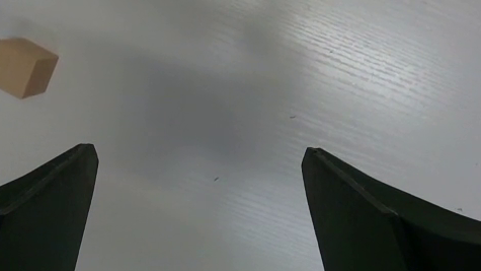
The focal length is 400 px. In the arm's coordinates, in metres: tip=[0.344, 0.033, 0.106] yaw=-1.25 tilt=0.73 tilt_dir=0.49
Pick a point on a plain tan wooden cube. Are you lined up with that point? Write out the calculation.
Plain tan wooden cube: pixel (21, 67)
Spot straight below the gripper: (225, 108)
Offset right in the picture: about -0.128 m
Offset up in the picture: about 0.028 m
Picture right, in the arm's axes = (cos(yaw), sin(yaw)) = (cos(-1.25), sin(-1.25)) = (0.315, -0.949)
Picture up, in the arm's axes = (-sin(yaw), cos(yaw)) = (0.949, 0.315)
Move = offset right * picture right + offset up * picture up = -0.128 * (0.315, -0.949) + 0.028 * (0.949, 0.315) = (-0.014, 0.130) m
Target = tip + move = (0.344, 0.033) + (-0.014, 0.130) = (0.330, 0.163) m
Distance to move = sqrt((-0.014)^2 + 0.130^2) = 0.131 m
Lined up (within 0.02 m)? 0.131 >= 0.02, so no
